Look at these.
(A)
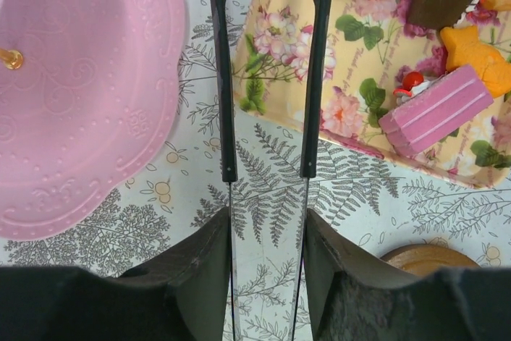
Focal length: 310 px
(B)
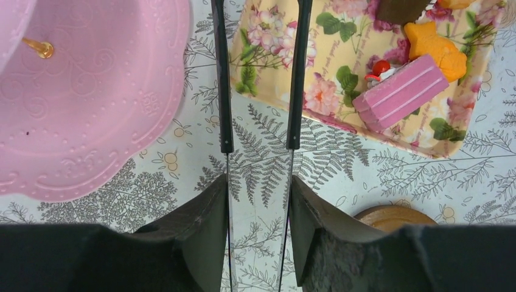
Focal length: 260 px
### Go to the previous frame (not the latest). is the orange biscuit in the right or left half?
right

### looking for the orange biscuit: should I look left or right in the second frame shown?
right

